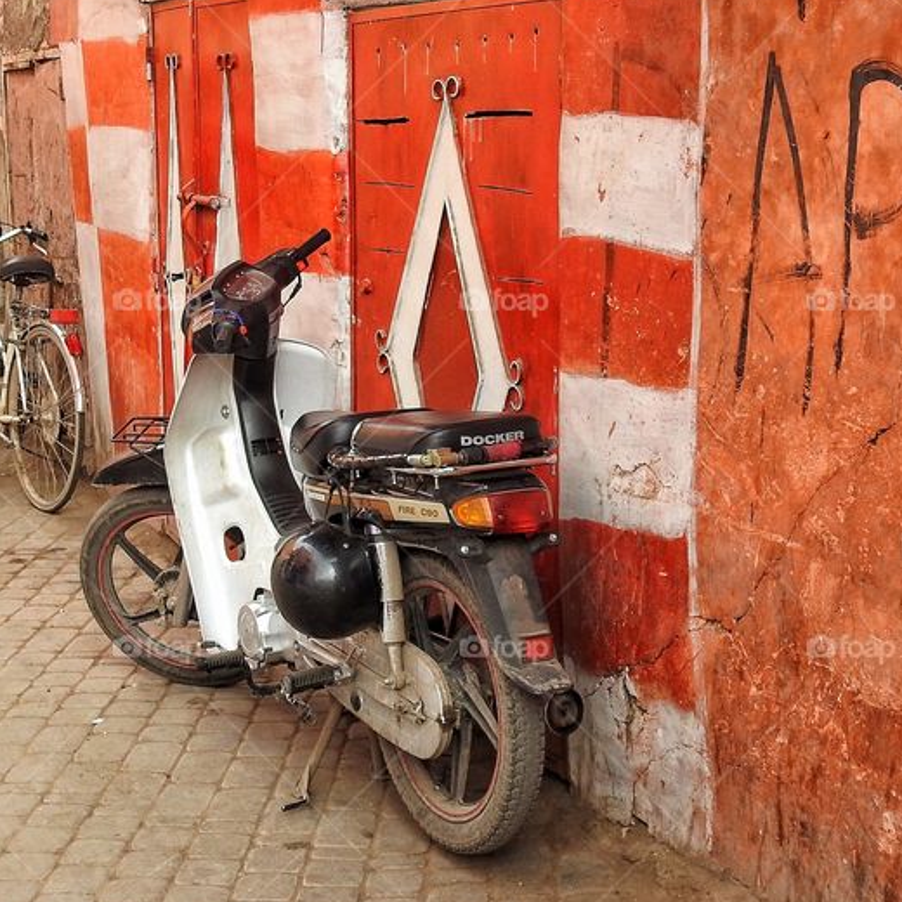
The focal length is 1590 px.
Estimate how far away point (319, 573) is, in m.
4.043
